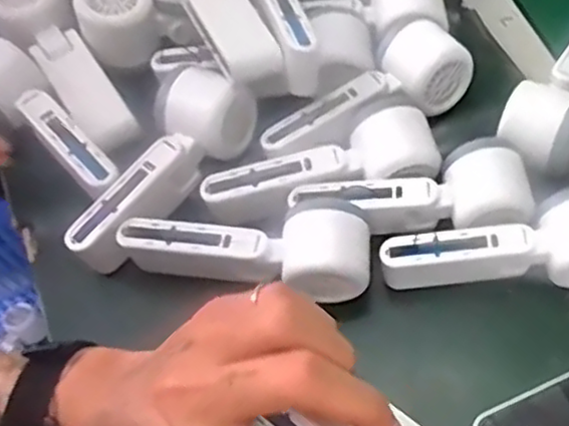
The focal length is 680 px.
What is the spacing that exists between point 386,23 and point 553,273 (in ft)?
0.796

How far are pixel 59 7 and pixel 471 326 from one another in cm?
40.1

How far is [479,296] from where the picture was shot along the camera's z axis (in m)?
0.474

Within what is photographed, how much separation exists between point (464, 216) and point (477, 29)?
212mm

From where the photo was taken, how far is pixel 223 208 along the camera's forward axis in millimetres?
494

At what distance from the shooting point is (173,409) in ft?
0.824

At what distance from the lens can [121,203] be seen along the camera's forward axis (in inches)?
19.20

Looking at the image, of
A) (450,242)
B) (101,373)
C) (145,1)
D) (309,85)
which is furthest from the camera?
(145,1)

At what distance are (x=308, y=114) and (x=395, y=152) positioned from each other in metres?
0.076

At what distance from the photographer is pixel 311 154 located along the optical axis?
1.601 ft

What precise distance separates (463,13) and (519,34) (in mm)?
52

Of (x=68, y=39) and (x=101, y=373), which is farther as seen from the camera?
(x=68, y=39)

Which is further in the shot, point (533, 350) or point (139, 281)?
point (139, 281)

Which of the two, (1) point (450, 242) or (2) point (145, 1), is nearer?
(1) point (450, 242)

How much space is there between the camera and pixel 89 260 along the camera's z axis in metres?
0.486

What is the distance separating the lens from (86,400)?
0.321 meters

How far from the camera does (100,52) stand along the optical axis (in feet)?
1.914

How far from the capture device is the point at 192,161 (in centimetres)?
51.7

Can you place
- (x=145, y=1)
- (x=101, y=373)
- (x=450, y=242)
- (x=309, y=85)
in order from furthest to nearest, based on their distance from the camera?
(x=145, y=1), (x=309, y=85), (x=450, y=242), (x=101, y=373)

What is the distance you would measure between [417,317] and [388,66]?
0.628ft

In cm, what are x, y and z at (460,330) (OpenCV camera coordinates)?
(12.7, 8.4, 47.0)

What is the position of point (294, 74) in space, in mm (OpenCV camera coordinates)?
(10, -95, 499)

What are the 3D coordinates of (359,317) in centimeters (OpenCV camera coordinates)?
(5.6, 7.6, 48.6)
